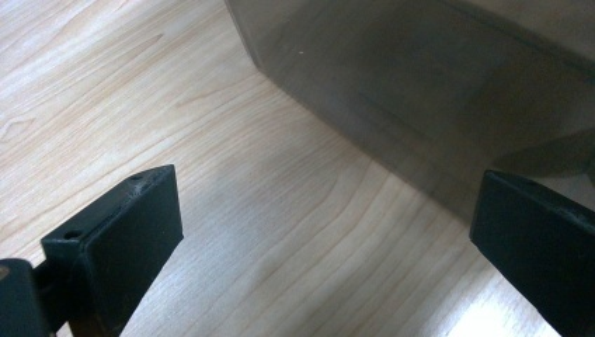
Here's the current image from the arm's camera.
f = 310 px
(1) Let me know the depth of the point at x=432, y=228.
Solution: 136 millimetres
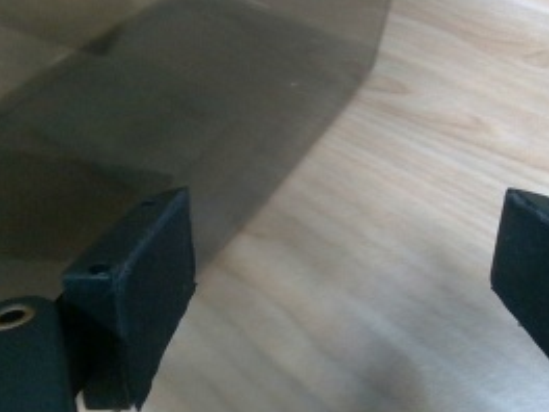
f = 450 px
(2) Let me know the depth of the point at x=518, y=221.
Solution: 90 millimetres
